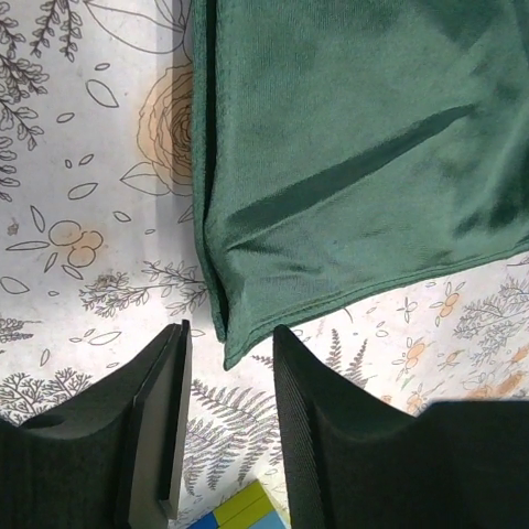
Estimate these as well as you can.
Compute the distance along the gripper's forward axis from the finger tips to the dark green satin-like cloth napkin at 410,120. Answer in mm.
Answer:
About 75 millimetres.
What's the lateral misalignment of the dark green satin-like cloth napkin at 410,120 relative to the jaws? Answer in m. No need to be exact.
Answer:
0.07 metres right.
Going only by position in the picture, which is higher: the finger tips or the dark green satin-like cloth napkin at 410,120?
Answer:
The dark green satin-like cloth napkin at 410,120.
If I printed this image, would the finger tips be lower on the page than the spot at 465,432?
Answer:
No.
